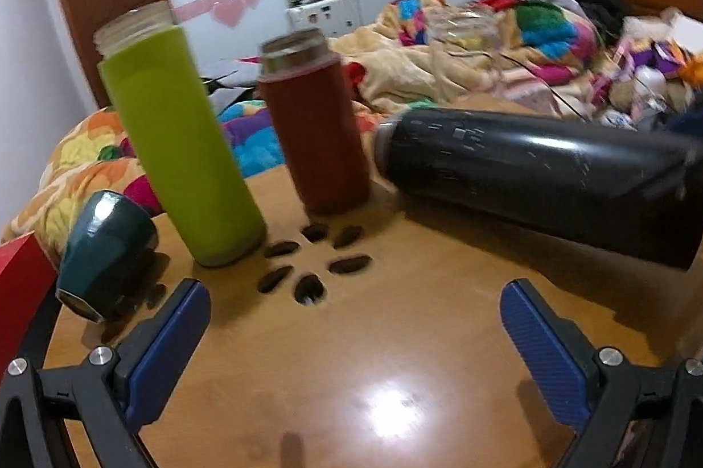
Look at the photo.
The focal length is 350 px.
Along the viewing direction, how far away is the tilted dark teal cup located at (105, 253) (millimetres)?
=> 202 millimetres
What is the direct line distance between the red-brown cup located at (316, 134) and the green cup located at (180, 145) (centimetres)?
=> 8.9 centimetres
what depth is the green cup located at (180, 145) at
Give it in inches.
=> 7.6 inches
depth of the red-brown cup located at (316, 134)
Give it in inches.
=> 9.0 inches
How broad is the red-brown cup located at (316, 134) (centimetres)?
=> 5.4 centimetres
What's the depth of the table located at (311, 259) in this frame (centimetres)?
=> 22.4 centimetres
